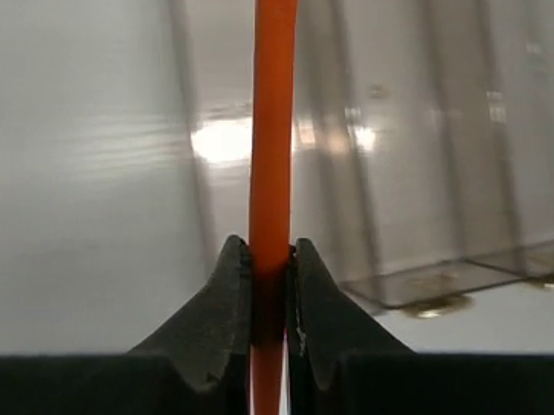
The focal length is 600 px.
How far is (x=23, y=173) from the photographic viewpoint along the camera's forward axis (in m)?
0.31

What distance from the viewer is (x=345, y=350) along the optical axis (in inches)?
3.19

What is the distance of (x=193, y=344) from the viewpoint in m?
0.08

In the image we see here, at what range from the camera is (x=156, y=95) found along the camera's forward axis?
32.3cm

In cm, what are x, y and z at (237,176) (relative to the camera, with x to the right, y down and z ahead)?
(-2.2, -1.8, 33.5)

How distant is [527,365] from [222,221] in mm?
302

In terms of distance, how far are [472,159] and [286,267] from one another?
10.72 inches

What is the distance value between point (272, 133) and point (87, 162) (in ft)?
0.74

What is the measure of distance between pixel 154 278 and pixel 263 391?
8.43 inches

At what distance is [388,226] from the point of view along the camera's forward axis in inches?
13.96

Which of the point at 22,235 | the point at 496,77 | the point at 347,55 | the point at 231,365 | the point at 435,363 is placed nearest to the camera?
the point at 435,363

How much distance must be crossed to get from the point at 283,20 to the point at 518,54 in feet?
1.00

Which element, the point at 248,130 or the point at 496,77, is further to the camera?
the point at 496,77

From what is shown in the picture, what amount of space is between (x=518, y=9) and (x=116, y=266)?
288mm

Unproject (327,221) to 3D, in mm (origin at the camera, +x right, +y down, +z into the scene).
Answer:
(29, 8, 346)

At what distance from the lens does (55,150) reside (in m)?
0.31

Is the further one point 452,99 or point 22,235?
point 452,99

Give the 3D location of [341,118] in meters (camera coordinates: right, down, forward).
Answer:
(0.037, -0.052, 0.345)

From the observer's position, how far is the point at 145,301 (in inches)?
12.89

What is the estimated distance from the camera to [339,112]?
0.34 metres

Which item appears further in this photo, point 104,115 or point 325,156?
point 325,156

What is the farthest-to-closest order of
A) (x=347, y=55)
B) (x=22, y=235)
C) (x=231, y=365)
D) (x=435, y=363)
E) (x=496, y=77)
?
(x=496, y=77) → (x=347, y=55) → (x=22, y=235) → (x=231, y=365) → (x=435, y=363)

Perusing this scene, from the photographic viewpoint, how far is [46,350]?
0.32 metres
